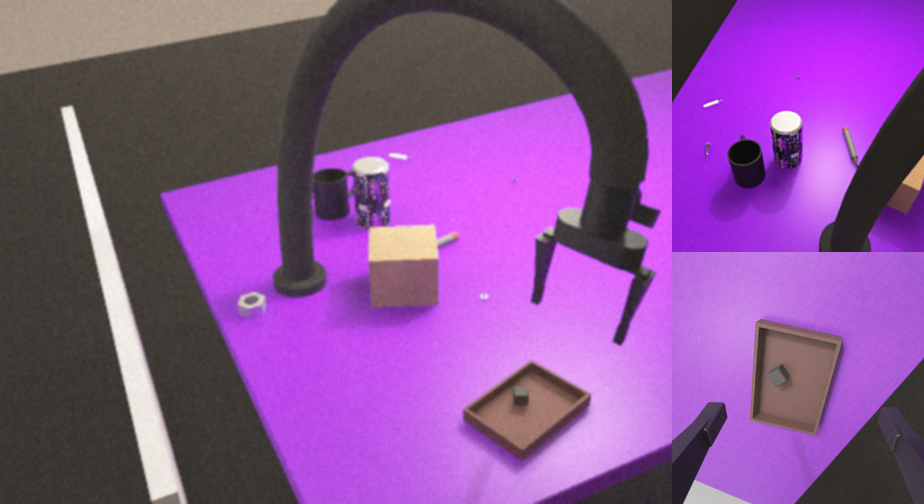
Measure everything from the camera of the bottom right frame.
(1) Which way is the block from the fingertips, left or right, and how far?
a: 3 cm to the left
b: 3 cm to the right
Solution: a
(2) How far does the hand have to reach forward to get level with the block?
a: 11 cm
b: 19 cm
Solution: a
